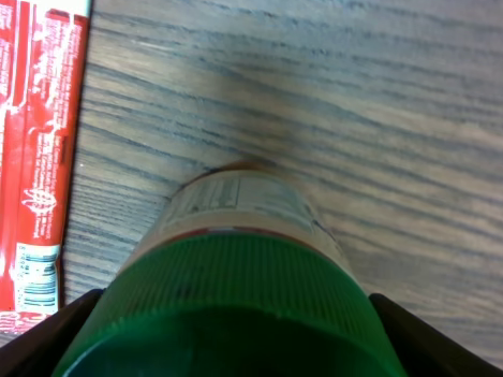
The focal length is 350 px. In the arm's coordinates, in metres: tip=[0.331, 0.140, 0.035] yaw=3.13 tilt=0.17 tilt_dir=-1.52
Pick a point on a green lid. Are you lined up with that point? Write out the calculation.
Green lid: pixel (232, 305)
Going straight down, the gripper lands at: (238, 242)
Offset right in the image ≈ 0.001 m
Offset up in the image ≈ 0.025 m (as if seen from straight overhead; perspective puts the point's pixel below the landing spot)
Image right, in the arm's axes = (cos(yaw), sin(yaw)) = (cos(3.13), sin(3.13)) = (-1.000, 0.012)
Image up, in the arm's axes = (-sin(yaw), cos(yaw)) = (-0.012, -1.000)
Move = offset right * image right + offset up * image up = 0.001 * (-1.000, 0.012) + 0.025 * (-0.012, -1.000) = (-0.001, -0.025) m
Target = tip + move = (0.331, 0.140) + (-0.001, -0.025) = (0.330, 0.115) m
Distance to move = sqrt((-0.001)^2 + (-0.025)^2) = 0.025 m
Lined up (within 0.02 m)? 0.025 >= 0.02, so no
